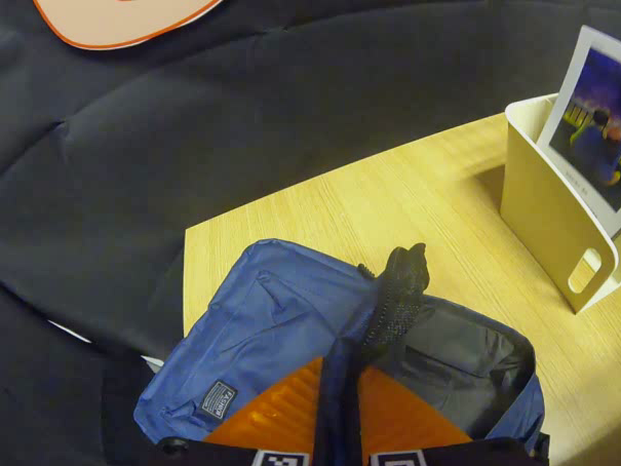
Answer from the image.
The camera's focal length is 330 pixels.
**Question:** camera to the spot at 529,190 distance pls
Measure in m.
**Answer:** 0.350 meters

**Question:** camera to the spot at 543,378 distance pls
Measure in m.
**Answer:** 0.273 meters

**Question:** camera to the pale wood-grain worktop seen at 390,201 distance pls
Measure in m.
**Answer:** 0.546 meters

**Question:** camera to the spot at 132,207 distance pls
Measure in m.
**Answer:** 0.545 meters

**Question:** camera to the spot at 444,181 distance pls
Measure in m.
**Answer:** 0.539 meters

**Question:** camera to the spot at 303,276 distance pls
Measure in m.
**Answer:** 0.360 meters

